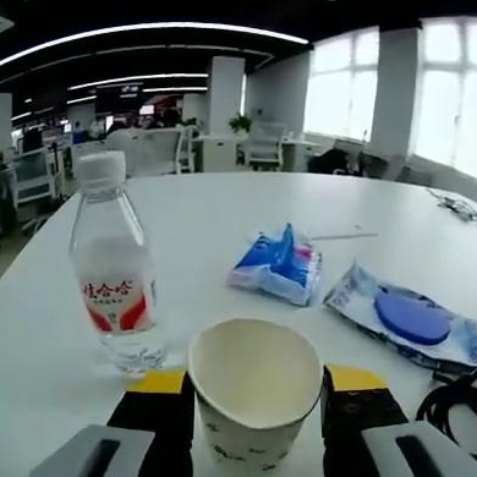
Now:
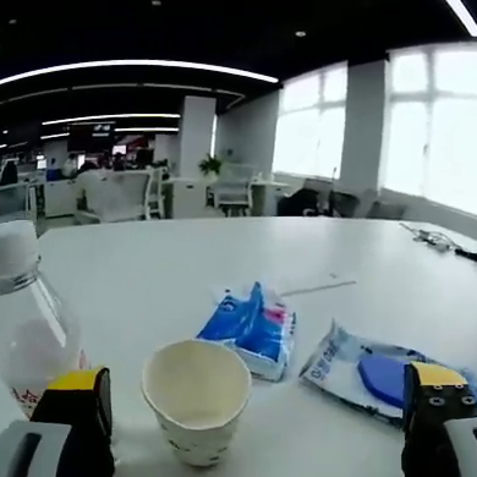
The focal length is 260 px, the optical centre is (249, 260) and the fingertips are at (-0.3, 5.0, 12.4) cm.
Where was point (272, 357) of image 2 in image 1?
[299, 284]
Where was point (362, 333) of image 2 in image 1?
[380, 275]
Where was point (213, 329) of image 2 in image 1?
[248, 262]
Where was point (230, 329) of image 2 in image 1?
[264, 261]
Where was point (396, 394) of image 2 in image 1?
[405, 328]
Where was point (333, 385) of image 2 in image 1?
[351, 313]
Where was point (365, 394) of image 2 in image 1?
[378, 323]
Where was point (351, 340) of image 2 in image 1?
[370, 280]
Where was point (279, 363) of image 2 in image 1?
[306, 291]
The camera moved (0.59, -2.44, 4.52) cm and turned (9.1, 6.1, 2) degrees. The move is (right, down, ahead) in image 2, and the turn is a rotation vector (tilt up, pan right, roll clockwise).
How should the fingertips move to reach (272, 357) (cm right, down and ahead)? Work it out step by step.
In image 1: (299, 284)
Lens distortion: too large to triangulate
Depth: about 26.5 cm
Right of the camera: about 2.5 cm
Down from the camera: about 10.5 cm
From the fingertips = (right, down, depth) - fingertips = (2.5, 10.5, 26.5) - (-0.3, 5.0, 12.4) = (2.8, 5.5, 14.1) cm
If I closed now, would that point be between the fingertips? no
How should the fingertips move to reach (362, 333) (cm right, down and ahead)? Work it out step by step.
In image 1: (380, 275)
Lens distortion: too large to triangulate
Depth: about 32.8 cm
Right of the camera: about 15.8 cm
Down from the camera: about 10.2 cm
From the fingertips = (right, down, depth) - fingertips = (15.8, 10.2, 32.8) - (-0.3, 5.0, 12.4) = (16.1, 5.2, 20.4) cm
If I closed now, would that point be between the fingertips? no
